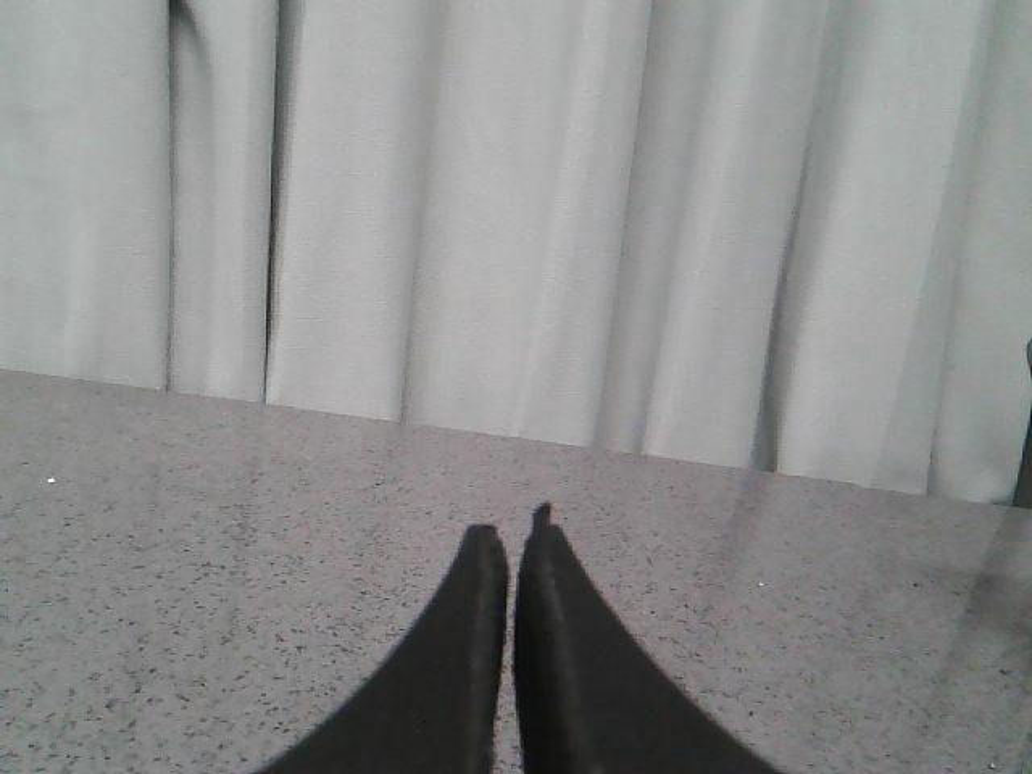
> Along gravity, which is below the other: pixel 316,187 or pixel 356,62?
It's pixel 316,187.
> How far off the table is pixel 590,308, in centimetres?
It's 11.5 cm up.
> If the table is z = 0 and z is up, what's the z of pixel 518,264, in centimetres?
It's 13.8 cm up.
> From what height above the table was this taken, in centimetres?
It's 20.9 cm up.
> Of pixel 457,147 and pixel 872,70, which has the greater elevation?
Pixel 872,70 is higher.
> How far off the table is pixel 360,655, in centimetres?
It's 0.0 cm up.
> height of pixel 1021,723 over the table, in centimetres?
Its height is 0.0 cm.
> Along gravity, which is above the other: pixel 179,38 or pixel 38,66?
It's pixel 179,38.
